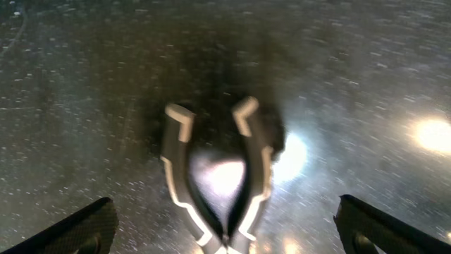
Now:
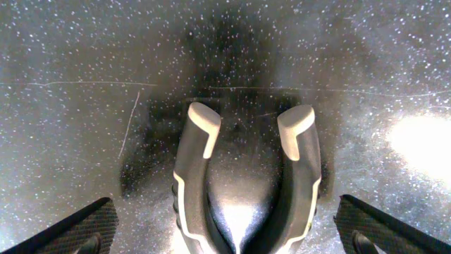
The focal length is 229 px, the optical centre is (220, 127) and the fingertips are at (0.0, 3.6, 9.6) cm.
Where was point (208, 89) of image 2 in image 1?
[181, 94]
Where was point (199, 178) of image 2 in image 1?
[181, 157]
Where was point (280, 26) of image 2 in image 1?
[225, 44]
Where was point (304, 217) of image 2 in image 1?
[260, 178]
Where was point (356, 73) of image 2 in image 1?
[285, 70]
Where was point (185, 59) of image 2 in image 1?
[162, 75]
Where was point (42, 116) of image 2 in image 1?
[62, 128]
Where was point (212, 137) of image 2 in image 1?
[186, 125]
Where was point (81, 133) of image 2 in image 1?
[92, 138]
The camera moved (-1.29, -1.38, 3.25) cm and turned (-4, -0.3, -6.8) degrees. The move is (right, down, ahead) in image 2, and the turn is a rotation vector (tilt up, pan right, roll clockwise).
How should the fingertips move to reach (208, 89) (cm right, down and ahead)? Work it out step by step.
Match in image 1: (181, 94)
Lens distortion: small
Corrected for the turn = (181, 94) rotated by (4, 0.3, 6.8) degrees = (187, 73)
Shift in x = 187 - 208 = -21 px
Pixels from centre = 187 - 220 = -33 px
Depth = (focal length × move right - pixels from centre × move ahead) / shift = (229 × (-1.29) - (-33) × 3.25) / (-21) = (-295.41 - (-107.25)) / (-21) = -188.16 / (-21) = 9.0 cm
Right of the camera = (x - centre x) × depth / focal length = (208 - 220) × 9.0 / 229 = -0.5 cm
Down from the camera = (y - centre y) × depth / focal length = (89 - 127) × 9.0 / 229 = -1.5 cm
From the fingertips = (right, down, depth) - fingertips = (-0.5, -1.5, 9.0) - (0.0, 3.6, 9.6) = (-0.5, -5.1, -0.6) cm
Is that point where the fingertips would close? no
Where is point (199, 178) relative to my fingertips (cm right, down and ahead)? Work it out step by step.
Match in image 1: (181, 157)
Lens distortion: small
Corrected for the turn = (181, 157) rotated by (4, 0.3, 6.8) degrees = (180, 136)
Shift in y = 136 - 178 = -42 px
Pixels from centre = 136 - 127 = 9 px
Depth = (focal length × move down - pixels from centre × move ahead) / shift = (229 × (-1.38) - 9 × 3.25) / (-42) = (-316.02 - 29.25) / (-42) = -345.27 / (-42) = 8.2 cm
Right of the camera = (x - centre x) × depth / focal length = (199 - 220) × 8.2 / 229 = -0.8 cm
Down from the camera = (y - centre y) × depth / focal length = (178 - 127) × 8.2 / 229 = 1.8 cm
From the fingertips = (right, down, depth) - fingertips = (-0.8, 1.8, 8.2) - (0.0, 3.6, 9.6) = (-0.8, -1.8, -1.4) cm
Is that point where the fingertips would close? no
